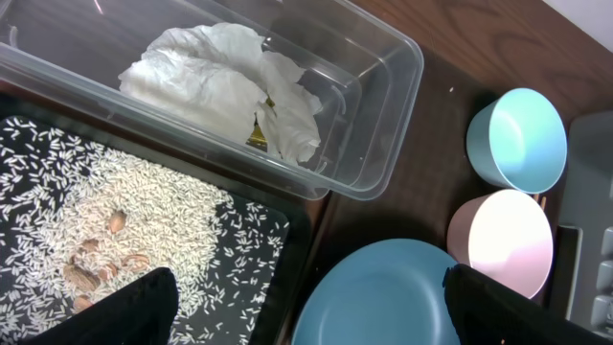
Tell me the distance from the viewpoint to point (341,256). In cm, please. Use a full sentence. The camera is separated from point (341,256) by 31.3 centimetres.
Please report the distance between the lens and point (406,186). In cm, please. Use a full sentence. Relative to the camera, point (406,186) sits at a depth of 34.6 centimetres.
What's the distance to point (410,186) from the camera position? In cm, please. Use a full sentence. In this image, the depth of point (410,186) is roughly 34.7 centimetres.
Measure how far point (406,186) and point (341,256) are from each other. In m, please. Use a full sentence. Going straight from point (406,186) to point (341,256) covers 0.108 metres.
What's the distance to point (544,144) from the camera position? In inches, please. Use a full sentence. Point (544,144) sits 14.7 inches from the camera.
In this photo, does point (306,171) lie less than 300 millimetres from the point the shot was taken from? Yes
